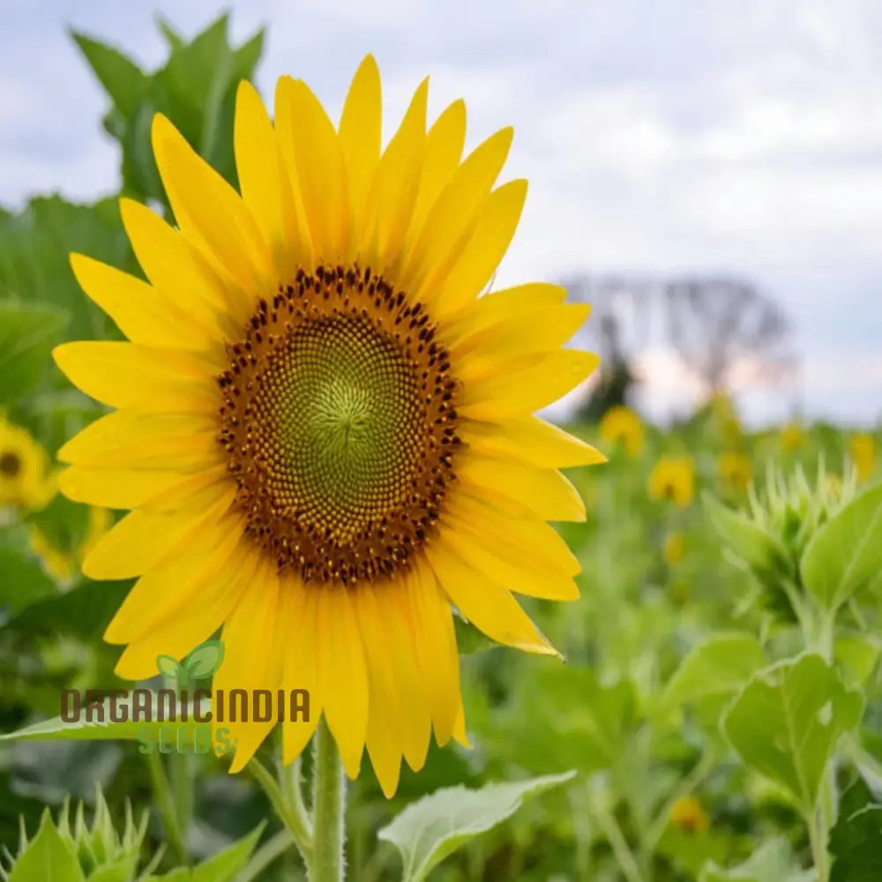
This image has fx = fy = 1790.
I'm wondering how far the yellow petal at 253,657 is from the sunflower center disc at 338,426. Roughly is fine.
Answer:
7cm.
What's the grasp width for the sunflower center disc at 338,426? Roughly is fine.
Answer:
7cm.
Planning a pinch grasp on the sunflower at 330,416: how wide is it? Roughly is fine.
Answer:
20cm.
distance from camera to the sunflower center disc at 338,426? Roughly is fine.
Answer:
53cm.
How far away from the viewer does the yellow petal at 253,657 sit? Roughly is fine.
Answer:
51cm.
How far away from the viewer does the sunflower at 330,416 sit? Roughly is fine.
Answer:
53cm.
